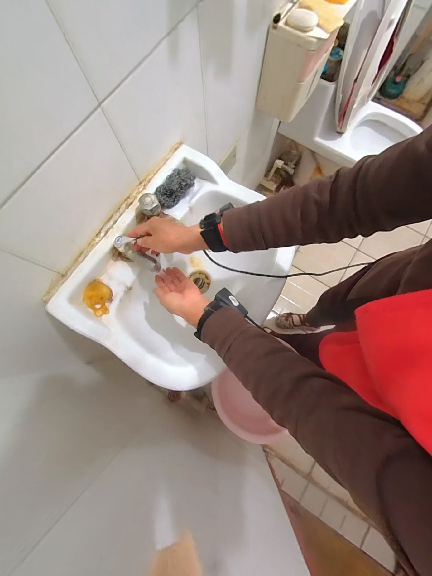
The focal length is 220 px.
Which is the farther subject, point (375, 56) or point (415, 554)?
point (375, 56)

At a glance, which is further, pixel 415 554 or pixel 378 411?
pixel 378 411

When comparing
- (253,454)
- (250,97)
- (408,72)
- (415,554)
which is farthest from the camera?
(408,72)

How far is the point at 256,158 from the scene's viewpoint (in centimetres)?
128.1

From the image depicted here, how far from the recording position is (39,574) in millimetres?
257

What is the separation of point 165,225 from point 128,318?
238mm

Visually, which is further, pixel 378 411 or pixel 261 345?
pixel 261 345

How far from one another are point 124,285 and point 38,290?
39.0 cm

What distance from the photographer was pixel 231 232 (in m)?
0.329

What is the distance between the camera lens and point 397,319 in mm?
212

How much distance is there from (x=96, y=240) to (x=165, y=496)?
0.547 meters

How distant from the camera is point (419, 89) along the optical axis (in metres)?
1.458

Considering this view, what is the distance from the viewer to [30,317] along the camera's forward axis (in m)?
0.629

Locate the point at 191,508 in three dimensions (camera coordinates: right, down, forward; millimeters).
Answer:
(-51, 460, 455)

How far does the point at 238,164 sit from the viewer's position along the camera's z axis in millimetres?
1325

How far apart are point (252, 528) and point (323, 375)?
50.2 centimetres

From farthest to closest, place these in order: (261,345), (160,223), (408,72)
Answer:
1. (408,72)
2. (160,223)
3. (261,345)

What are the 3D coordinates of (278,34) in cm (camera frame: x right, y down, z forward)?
(15.7, -63.8, 54.8)

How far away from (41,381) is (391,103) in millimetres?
2497

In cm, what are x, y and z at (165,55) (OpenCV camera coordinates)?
(-8.4, -38.3, 36.0)

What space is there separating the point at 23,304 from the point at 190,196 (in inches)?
22.26

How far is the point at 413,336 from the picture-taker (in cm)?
19.1

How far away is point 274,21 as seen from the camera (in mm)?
554
